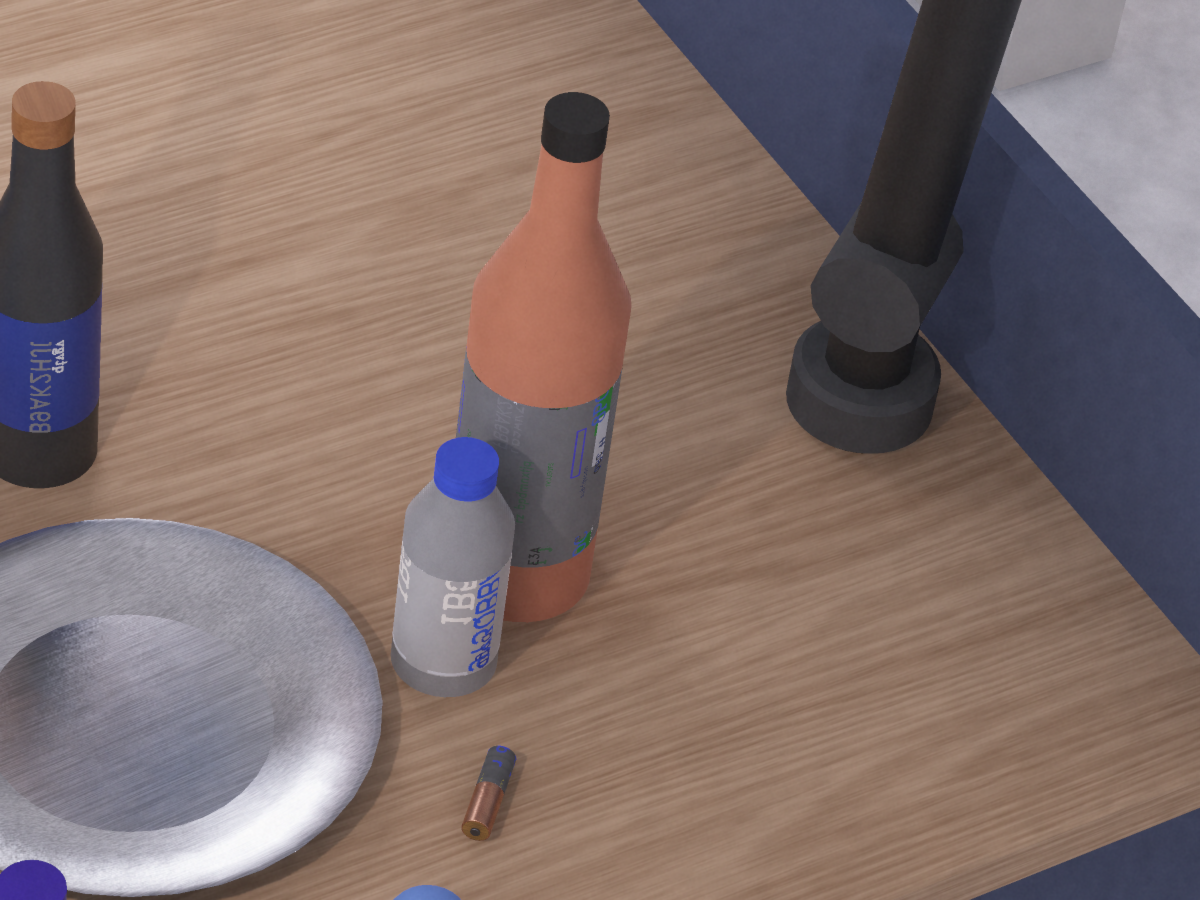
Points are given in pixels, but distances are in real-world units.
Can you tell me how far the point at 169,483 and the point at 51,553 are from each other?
9.0 cm

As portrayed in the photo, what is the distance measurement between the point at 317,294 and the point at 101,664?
11.69 inches

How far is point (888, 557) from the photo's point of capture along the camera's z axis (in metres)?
2.085

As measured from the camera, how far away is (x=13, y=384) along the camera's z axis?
2006 mm

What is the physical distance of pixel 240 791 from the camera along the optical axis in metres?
1.922

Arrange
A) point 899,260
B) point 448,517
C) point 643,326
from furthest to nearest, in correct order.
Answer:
point 643,326
point 899,260
point 448,517

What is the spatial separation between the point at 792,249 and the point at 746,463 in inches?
6.89

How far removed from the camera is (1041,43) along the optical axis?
3484 mm

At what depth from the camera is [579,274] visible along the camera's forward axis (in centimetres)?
188.3

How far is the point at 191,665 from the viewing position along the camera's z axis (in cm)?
197.6

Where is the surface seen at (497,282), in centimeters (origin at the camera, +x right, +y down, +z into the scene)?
(-4.8, -7.9, 189.9)

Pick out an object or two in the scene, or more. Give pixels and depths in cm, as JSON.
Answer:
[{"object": "battery", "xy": [488, 793], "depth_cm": 192.4}, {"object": "bottle", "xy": [47, 299], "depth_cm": 196.5}]

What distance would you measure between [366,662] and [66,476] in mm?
202

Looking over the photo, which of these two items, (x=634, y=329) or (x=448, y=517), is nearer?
(x=448, y=517)

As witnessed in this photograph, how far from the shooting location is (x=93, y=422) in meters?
2.050

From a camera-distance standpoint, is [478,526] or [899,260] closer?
[478,526]

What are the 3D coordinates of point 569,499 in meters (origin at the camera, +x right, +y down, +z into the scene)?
(-0.015, 0.024, 1.970)

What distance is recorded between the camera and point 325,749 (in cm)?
193.5
